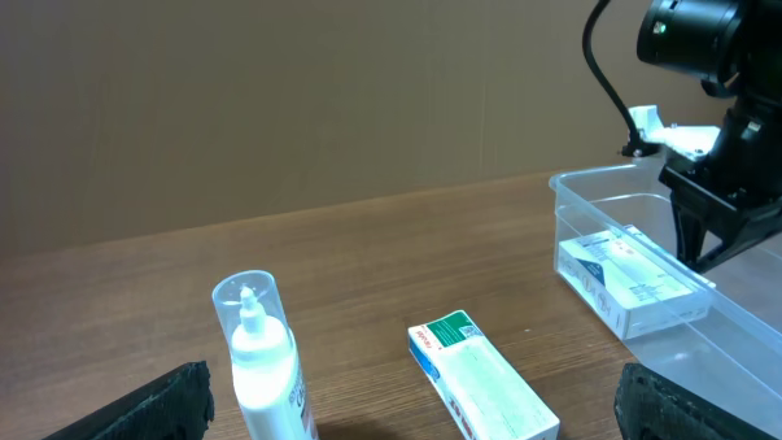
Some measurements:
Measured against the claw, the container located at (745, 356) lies right.
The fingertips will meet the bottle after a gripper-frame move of 7 centimetres to the left, 8 centimetres down and 8 centimetres forward.
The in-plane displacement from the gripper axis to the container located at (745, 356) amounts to 18 centimetres to the right and 9 centimetres down.
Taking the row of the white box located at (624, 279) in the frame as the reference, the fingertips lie below it.
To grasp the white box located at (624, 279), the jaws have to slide right.
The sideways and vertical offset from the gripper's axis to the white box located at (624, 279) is 17 centimetres to the right and 11 centimetres down.
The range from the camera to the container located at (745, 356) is 23 centimetres.
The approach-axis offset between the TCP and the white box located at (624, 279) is 22 centimetres.
